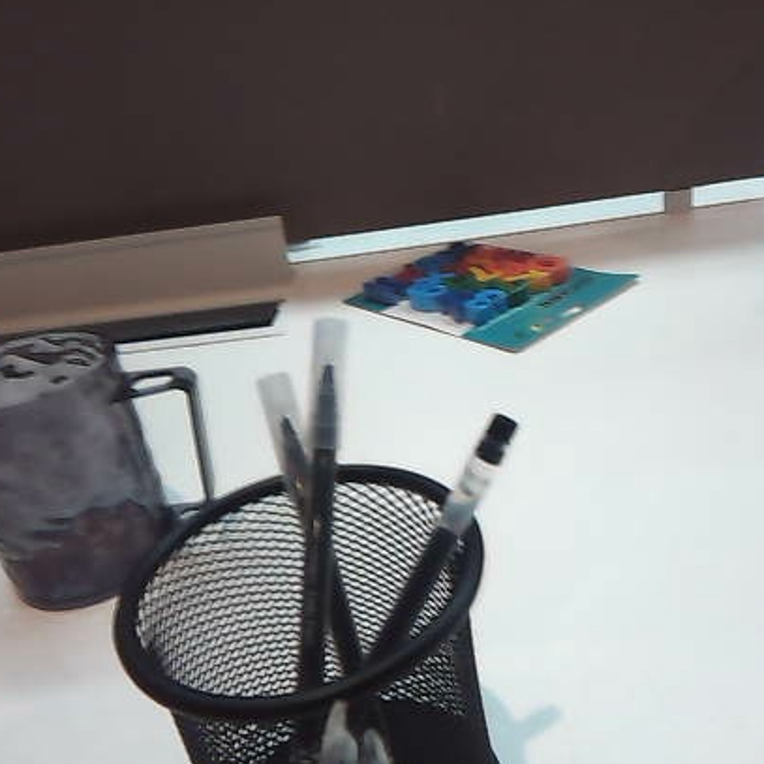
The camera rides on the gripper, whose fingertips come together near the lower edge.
fingertips to the pen container at pixel (209, 612), forward component along the tool axis only?
a. 42 cm
b. 11 cm
c. 22 cm
=> b
Which way is the pen container at pixel (209, 612) from the gripper, left or right?
a. right
b. left
=> b
